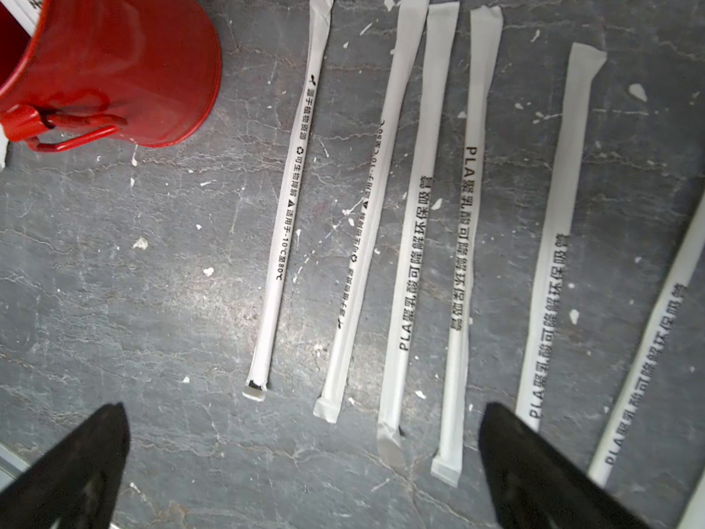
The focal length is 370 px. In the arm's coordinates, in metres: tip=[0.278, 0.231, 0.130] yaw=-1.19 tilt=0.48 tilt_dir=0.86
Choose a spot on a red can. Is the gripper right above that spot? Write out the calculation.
Red can: pixel (116, 70)
Where the gripper would land: (359, 298)
Error right in the picture: about -0.090 m
Error up in the picture: about 0.101 m
Picture right, in the arm's axes = (cos(yaw), sin(yaw)) = (cos(-1.19), sin(-1.19)) = (0.372, -0.928)
Picture up, in the arm's axes = (-sin(yaw), cos(yaw)) = (0.928, 0.372)
Move = error right * picture right + error up * picture up = -0.090 * (0.372, -0.928) + 0.101 * (0.928, 0.372) = (0.060, 0.121) m
Goal = tip + move = (0.278, 0.231) + (0.060, 0.121) = (0.338, 0.352) m
Distance to move = sqrt(0.060^2 + 0.121^2) = 0.135 m
Lined up (within 0.02 m)? 0.135 >= 0.02, so no
